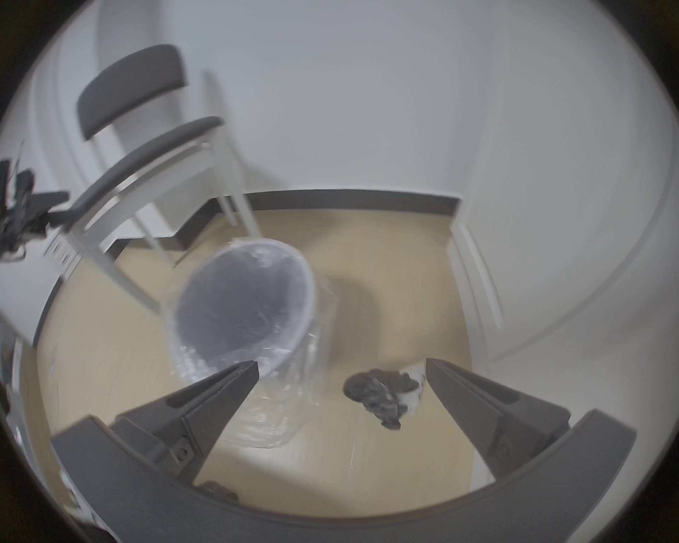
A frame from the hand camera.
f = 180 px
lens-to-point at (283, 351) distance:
17.7 cm
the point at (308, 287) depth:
22.8 cm
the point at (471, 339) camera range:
36.8 cm
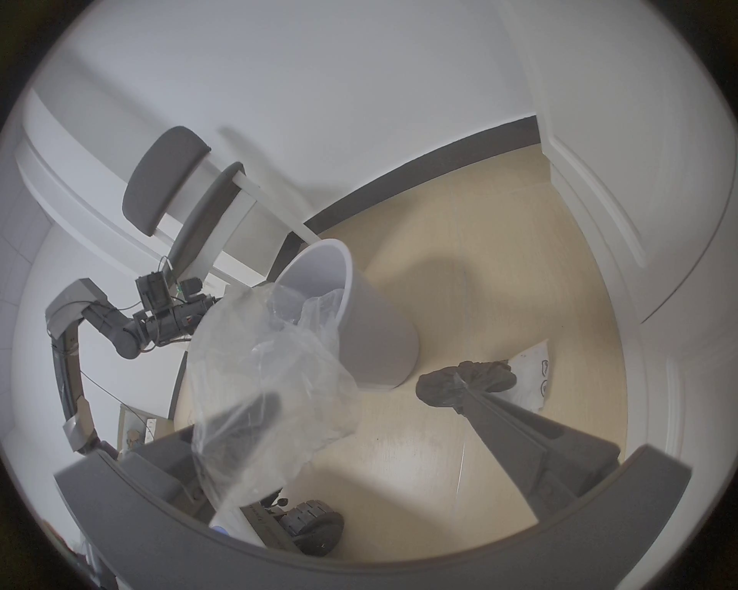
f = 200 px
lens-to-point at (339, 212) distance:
81.9 cm
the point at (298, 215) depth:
87.0 cm
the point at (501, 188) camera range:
42.5 cm
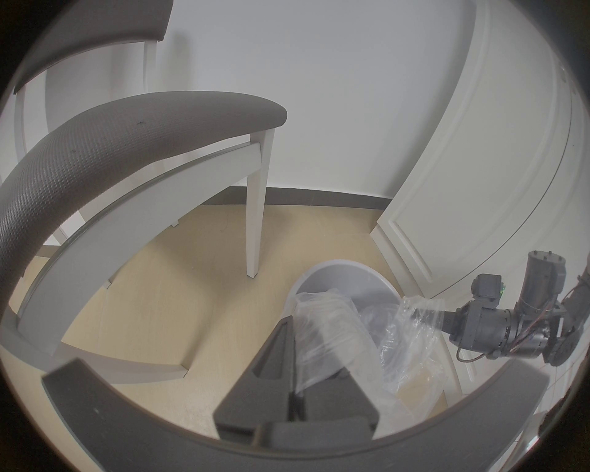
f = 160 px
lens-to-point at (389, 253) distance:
63.7 cm
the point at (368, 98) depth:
44.1 cm
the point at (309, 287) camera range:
26.6 cm
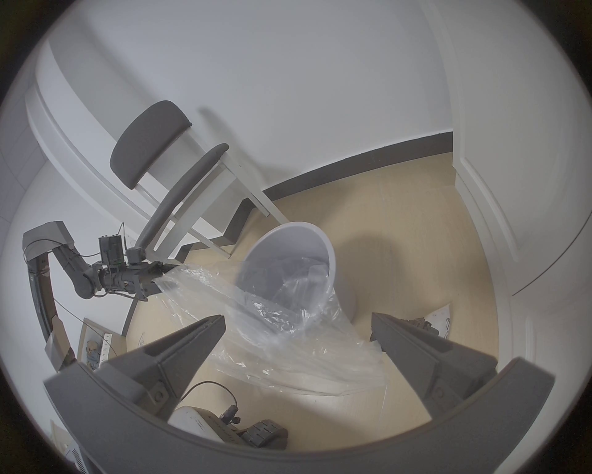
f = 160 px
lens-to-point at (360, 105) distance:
44.3 cm
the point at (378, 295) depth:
37.4 cm
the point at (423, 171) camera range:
48.2 cm
